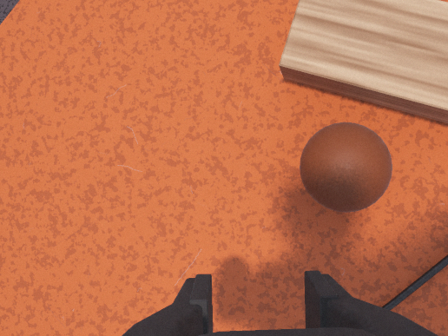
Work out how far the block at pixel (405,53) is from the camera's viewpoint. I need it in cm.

About 19.1 centimetres from the camera.

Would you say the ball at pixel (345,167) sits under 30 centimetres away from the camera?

yes

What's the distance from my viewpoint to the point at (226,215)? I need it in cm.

It's roughly 24.0 centimetres from the lens.

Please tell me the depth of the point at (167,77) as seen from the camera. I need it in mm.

Around 249 millimetres.

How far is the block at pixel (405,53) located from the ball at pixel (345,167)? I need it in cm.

Close to 5.9 centimetres.

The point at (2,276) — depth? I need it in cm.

Approximately 27.0 centimetres.

